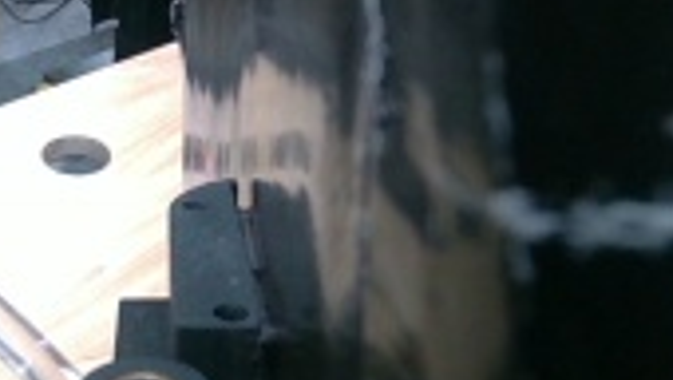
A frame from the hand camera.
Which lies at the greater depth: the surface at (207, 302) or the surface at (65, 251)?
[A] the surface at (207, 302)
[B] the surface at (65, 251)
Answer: B
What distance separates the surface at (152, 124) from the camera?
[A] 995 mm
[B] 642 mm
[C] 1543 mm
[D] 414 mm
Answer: B
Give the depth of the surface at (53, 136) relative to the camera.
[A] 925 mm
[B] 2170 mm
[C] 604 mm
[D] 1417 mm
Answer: C
